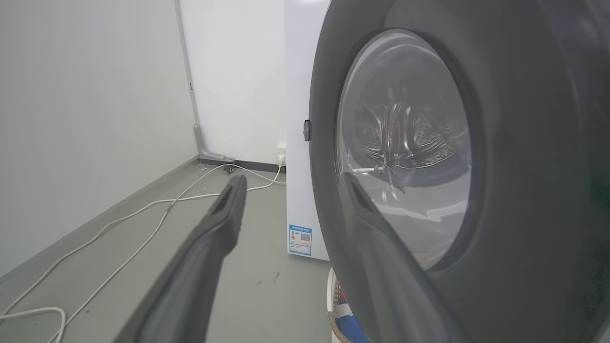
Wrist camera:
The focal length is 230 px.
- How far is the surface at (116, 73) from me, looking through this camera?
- 827 mm.
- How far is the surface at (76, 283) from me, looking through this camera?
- 676 mm.
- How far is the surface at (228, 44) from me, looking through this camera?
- 1086 mm.
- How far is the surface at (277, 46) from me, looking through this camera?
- 1044 mm.
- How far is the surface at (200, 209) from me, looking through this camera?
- 1013 mm.
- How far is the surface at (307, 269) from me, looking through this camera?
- 727 mm.
